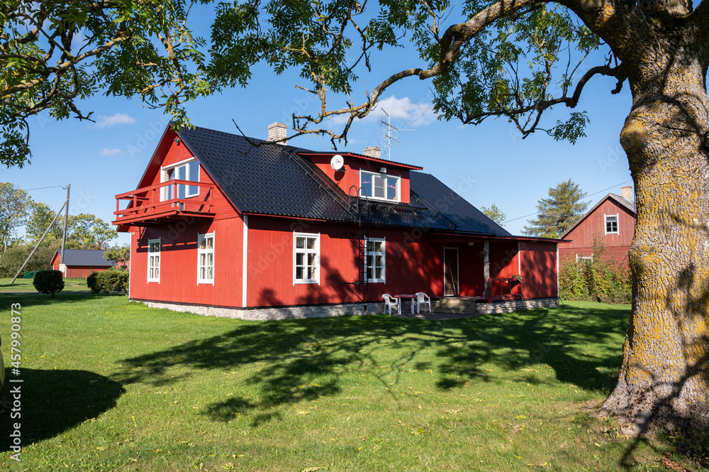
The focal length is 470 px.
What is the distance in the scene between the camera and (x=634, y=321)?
4777mm

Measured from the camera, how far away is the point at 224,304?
1491 centimetres

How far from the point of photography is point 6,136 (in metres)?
7.35

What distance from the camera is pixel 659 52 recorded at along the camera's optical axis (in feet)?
15.7

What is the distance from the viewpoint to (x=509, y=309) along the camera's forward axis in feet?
62.6

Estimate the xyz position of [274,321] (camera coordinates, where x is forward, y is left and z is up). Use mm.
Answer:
(14016, 2378, -2535)

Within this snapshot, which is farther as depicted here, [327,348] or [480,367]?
[327,348]

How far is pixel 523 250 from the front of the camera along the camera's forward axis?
2055cm

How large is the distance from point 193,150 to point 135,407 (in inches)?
470

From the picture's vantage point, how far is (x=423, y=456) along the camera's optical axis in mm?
4211

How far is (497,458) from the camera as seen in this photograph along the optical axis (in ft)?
13.6

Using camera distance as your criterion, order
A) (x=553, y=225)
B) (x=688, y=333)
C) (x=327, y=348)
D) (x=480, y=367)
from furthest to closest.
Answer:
(x=553, y=225)
(x=327, y=348)
(x=480, y=367)
(x=688, y=333)

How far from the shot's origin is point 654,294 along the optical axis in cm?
462

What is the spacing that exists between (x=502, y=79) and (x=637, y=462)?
7.06 metres

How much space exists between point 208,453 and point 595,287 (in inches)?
985

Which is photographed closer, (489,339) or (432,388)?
(432,388)

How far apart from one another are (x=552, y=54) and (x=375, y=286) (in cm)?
1048

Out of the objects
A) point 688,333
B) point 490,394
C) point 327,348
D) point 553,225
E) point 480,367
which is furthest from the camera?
point 553,225

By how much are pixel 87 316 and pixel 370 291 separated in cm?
915

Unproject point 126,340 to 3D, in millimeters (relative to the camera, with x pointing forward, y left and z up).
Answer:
(10195, 4901, -2241)

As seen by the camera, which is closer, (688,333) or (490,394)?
(688,333)

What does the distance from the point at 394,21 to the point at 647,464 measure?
20.5 feet

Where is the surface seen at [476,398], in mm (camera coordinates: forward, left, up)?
(6047, -1559, -2070)
